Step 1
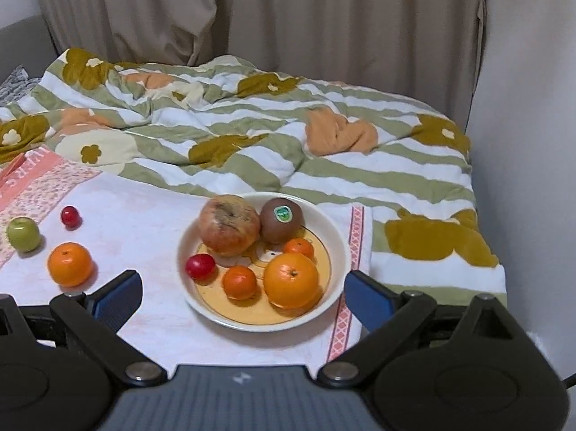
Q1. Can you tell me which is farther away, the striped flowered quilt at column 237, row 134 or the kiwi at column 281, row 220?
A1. The striped flowered quilt

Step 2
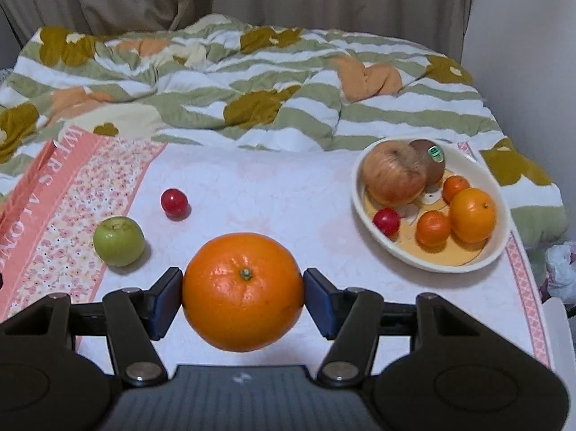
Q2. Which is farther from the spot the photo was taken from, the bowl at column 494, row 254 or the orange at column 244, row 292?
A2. The bowl

